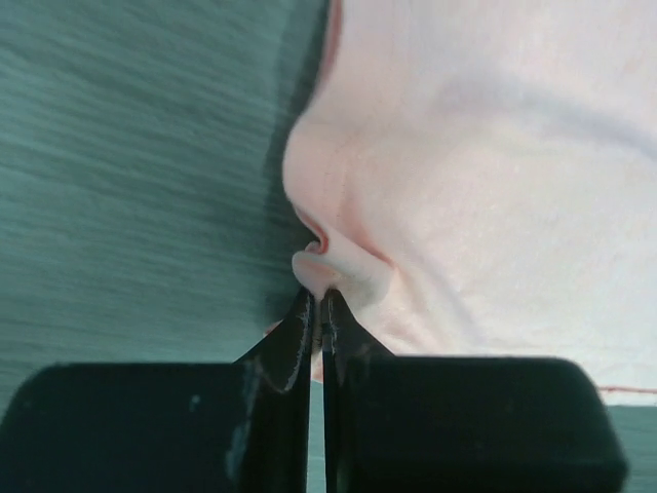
the depth at point (281,80)? No need to be exact. -> 120 millimetres
What's the camera's distance to the pink t-shirt seen at (493,154)? No need to be exact. -> 150 millimetres
Looking at this photo, what's the depth of point (185,183)? No need to be exact. -> 124 millimetres
